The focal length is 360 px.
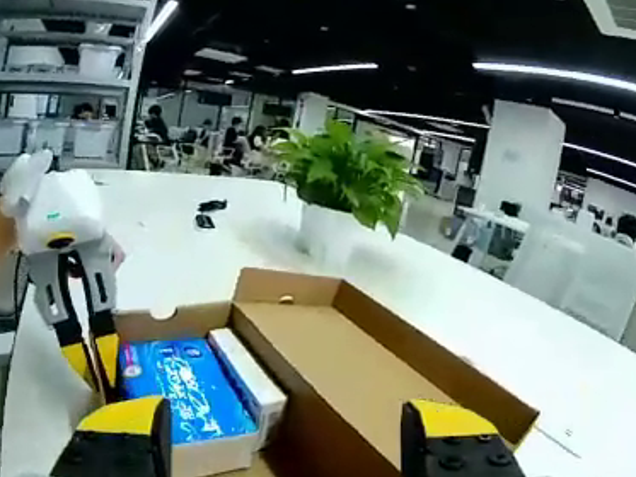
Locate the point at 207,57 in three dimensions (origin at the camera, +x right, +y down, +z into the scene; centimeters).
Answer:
(-162.4, -280.9, 483.3)

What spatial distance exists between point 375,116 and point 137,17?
12.742 feet

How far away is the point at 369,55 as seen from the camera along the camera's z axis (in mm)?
4621

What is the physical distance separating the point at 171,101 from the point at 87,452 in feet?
19.36

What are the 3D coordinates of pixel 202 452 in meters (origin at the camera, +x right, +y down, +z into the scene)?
(-0.082, 0.162, 0.226)

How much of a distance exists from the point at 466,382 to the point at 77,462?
34.6 centimetres

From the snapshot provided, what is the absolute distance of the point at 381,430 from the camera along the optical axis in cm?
24.0

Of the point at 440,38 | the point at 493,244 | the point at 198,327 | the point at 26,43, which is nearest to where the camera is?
the point at 198,327

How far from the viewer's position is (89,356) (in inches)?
9.68

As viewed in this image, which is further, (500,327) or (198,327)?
(500,327)

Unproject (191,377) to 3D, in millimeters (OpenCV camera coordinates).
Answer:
(-108, 123, 286)

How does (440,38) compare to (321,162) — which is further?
(440,38)

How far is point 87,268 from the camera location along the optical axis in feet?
0.86

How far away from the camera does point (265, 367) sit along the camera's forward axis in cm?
31.6

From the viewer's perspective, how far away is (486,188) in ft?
16.89

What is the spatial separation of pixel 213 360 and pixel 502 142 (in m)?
5.75

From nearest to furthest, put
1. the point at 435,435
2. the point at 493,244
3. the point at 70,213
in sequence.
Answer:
1. the point at 435,435
2. the point at 70,213
3. the point at 493,244

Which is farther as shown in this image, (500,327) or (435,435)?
(500,327)

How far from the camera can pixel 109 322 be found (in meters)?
0.27

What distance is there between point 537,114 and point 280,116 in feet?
13.35

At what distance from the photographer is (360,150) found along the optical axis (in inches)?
31.56

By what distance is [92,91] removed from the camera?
6.854ft

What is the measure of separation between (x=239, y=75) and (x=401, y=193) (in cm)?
518.3
